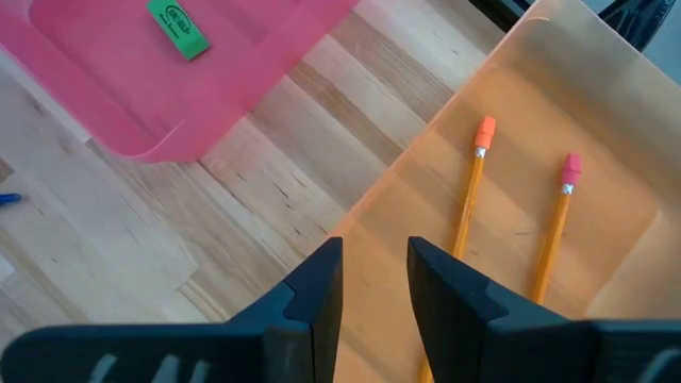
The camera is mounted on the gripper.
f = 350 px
Input: If the green eraser near (197,46) rolls and bumps the red eraser near (572,163), does the red eraser near (572,163) get pushed left or right as the camera sees it?
(A) right
(B) left
Output: A
Input: If the two vertical halves of the frame changed places, would the red eraser near (572,163) be found to the left of the centre line?
(A) no
(B) yes
Output: B
Input: Which edge of the photo, right or left, is the green eraser near (197,46) farther from?
(A) right
(B) left
Output: A
